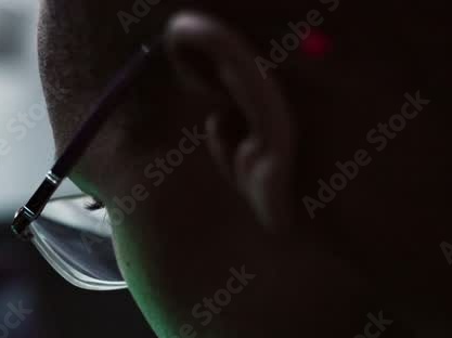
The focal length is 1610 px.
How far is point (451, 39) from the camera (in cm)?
38.3
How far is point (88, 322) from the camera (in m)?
0.70
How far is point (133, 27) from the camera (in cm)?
40.8
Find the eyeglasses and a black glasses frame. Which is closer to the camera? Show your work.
Eyeglasses: pixel (77, 212), depth ≈ 52.1 cm
Black glasses frame: pixel (84, 138), depth ≈ 42.5 cm
Comparison: 42.5 < 52.1
Answer: black glasses frame
